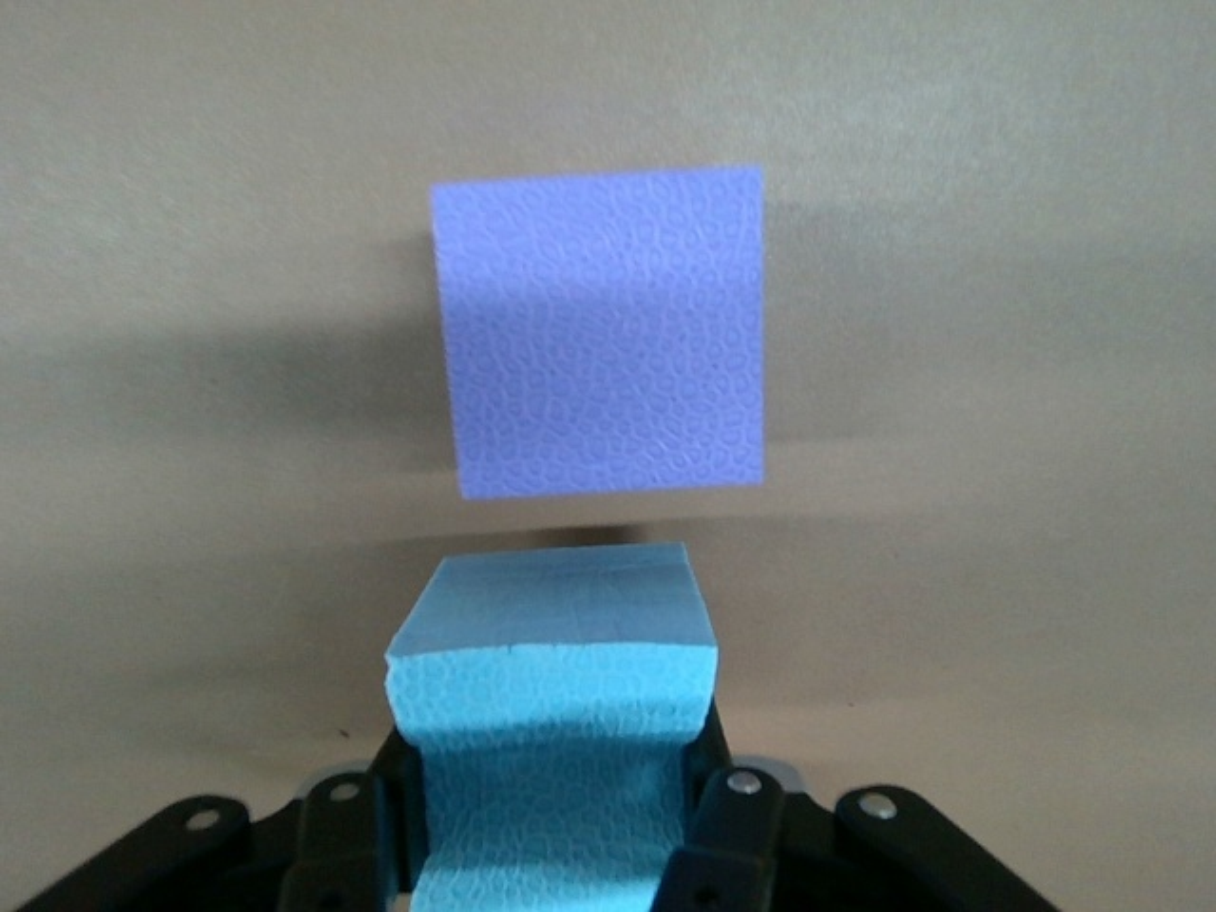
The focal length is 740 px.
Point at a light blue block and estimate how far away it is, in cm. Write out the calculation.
Location: (551, 673)
Edge pixels: (399, 728), (700, 728)
Size in the image = 700 - 399 = 301 px
True size: about 5.5 cm
Depth = focal length * true size / size in the image = 740 * 5.5 / 301 = 13.5 cm
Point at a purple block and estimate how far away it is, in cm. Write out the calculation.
Location: (601, 299)
Edge pixels: (595, 176), (613, 491)
Size in the image = sqrt((613 - 595)^2 + (491 - 176)^2) = 316 px
True size: about 5.6 cm
Depth = focal length * true size / size in the image = 740 * 5.6 / 316 = 13.1 cm
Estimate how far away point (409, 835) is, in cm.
12.4
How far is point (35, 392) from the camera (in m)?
0.201
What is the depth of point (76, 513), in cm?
21.0
